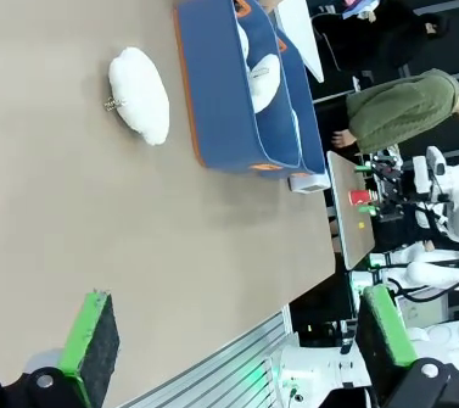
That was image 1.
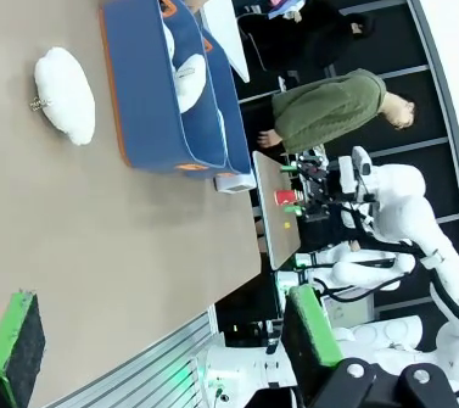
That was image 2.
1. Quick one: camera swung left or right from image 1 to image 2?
right
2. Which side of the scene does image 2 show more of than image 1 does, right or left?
right
